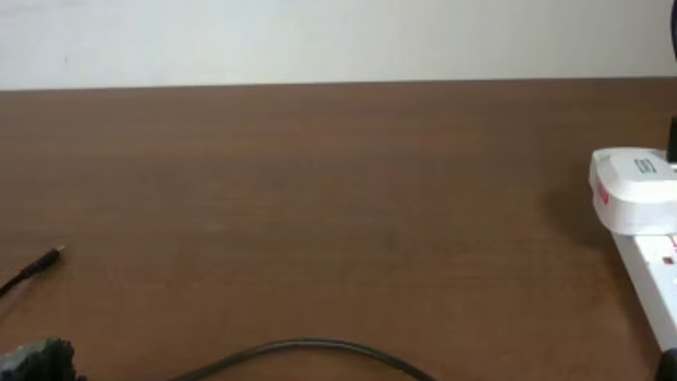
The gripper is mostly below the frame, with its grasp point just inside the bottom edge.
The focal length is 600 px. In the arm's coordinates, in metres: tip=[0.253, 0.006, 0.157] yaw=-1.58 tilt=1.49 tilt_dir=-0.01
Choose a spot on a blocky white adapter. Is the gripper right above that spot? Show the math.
Blocky white adapter: pixel (661, 183)
Spot straight below the gripper: below the image
Error right in the image ≈ 0.159 m
Error up in the image ≈ 0.223 m
Image right, in the arm's axes = (cos(yaw), sin(yaw)) = (cos(-1.58), sin(-1.58)) = (-0.009, -1.000)
Image up, in the arm's axes = (-sin(yaw), cos(yaw)) = (1.000, -0.009)
Move = error right · image right + error up · image up = 0.159 · (-0.009, -1.000) + 0.223 · (1.000, -0.009) = (0.222, -0.161) m
Target = tip + move = (0.253, 0.006) + (0.222, -0.161) = (0.475, -0.155) m
Length of the move = √(0.222² + (-0.161)²) = 0.274 m
Lined up (within 0.02 m)? 0.274 ≥ 0.02, so no
